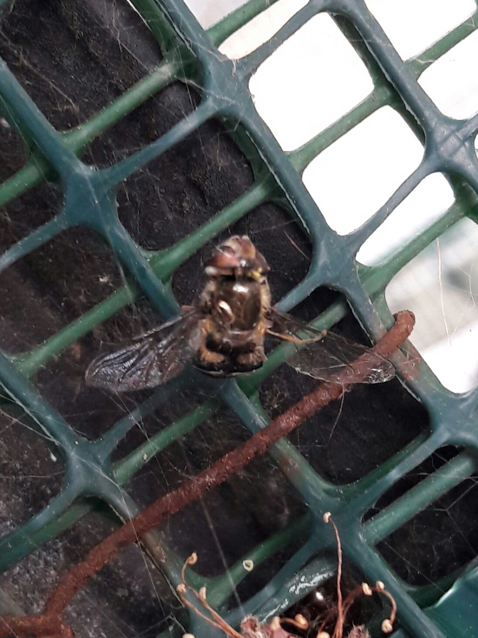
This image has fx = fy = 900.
Operator: What's the distance to the dead fly from the camera position? A rough figure will do.
Robot: 6 centimeters.
Operator: How far off is the spot at pixel 258,526 from whoever took this picture? A rough figure will do.
Robot: 8 centimeters.
Operator: Give me the depth of the spot at pixel 202,383. A rough figure will do.
Robot: 7 centimeters.
Operator: what is distance of the spot at pixel 90,187 to the camera
A rough figure will do.
Robot: 6 centimeters.
Operator: Estimate how far from the lens the spot at pixel 24,535 is. A rough figure will do.
Robot: 7 centimeters.
Operator: Please estimate how far the dead fly near 228,332 lies from the spot at pixel 258,526. A rough figure will do.
Robot: 2 centimeters.
